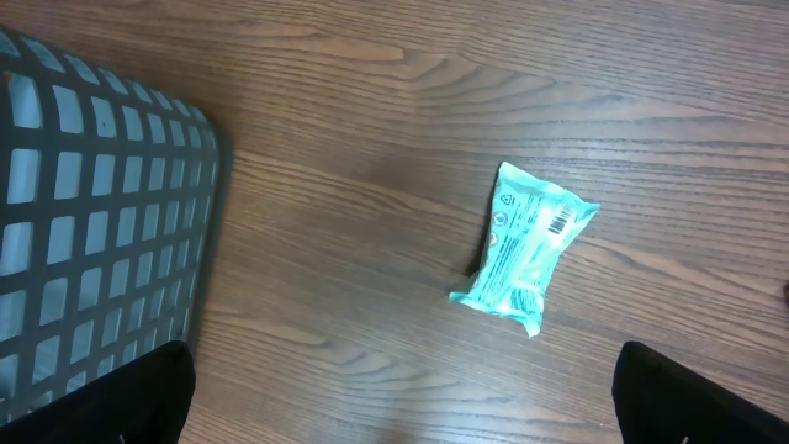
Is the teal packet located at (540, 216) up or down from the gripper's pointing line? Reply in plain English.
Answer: For pointing at the teal packet located at (540, 216), the required vertical shift in the gripper frame is down.
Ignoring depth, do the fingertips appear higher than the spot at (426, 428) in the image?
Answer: Yes.
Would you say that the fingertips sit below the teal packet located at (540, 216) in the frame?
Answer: Yes.
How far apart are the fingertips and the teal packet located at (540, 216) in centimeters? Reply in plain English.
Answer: The teal packet located at (540, 216) lies roughly 26 cm from the fingertips.
